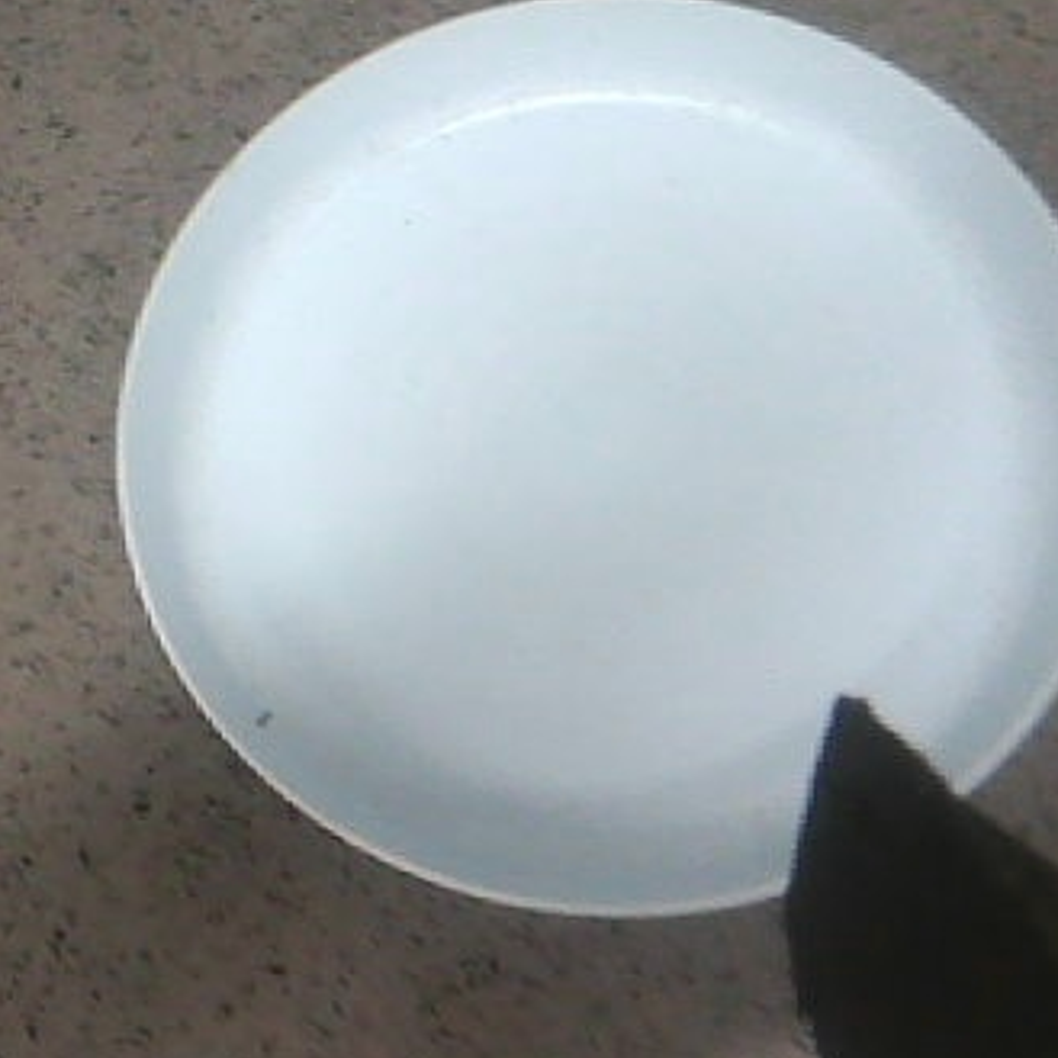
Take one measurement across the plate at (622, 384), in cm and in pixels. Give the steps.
Real span ≈ 18.3 cm
Edges: (187, 682), (1050, 216)
Span in pixels = sqrt((1050 - 187)^2 + (682 - 216)^2) = 981 px
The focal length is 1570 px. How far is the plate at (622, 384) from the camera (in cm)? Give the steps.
Distance = focal length * real span / span in pixels = 1570 * 18.3 / 981 = 29.3 cm
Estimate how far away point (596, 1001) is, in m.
0.279
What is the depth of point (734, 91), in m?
0.321
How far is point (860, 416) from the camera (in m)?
0.305
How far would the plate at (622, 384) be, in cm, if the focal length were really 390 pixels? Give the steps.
Distance = focal length * real span / span in pixels = 390 * 18.3 / 981 = 7.3 cm
